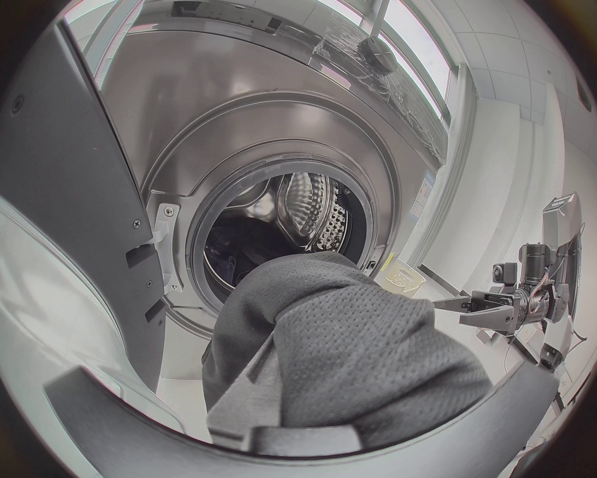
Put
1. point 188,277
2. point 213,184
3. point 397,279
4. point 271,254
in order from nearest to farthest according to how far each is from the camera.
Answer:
point 213,184 → point 188,277 → point 271,254 → point 397,279

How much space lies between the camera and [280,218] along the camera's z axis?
1.693 ft

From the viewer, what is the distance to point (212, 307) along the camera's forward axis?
0.751ft

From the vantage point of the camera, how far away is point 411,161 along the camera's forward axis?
0.771 feet

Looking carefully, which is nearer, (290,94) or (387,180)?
(290,94)

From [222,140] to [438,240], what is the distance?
2.485 m

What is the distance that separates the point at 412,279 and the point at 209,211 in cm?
99.4

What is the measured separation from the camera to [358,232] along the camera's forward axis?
1.003ft

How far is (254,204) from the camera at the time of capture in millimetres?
452

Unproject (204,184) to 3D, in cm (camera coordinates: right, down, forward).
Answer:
(-9.8, -5.8, 15.1)

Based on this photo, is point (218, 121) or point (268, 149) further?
point (268, 149)

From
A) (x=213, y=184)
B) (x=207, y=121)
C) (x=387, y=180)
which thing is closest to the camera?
(x=207, y=121)

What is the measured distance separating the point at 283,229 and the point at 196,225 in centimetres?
37.5

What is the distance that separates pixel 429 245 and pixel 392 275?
1346 millimetres

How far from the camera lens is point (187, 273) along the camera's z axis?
18.6cm

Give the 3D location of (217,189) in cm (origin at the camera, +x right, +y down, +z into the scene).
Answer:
(-8.5, -5.3, 15.7)

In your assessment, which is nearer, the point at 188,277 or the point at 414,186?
the point at 188,277

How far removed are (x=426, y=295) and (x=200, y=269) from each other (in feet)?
6.269

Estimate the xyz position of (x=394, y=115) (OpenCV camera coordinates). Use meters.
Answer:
(0.139, -0.178, 0.176)

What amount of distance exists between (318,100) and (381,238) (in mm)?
276

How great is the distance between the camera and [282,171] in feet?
0.569

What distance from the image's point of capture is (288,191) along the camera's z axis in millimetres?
486

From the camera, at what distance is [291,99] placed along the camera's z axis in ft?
0.447
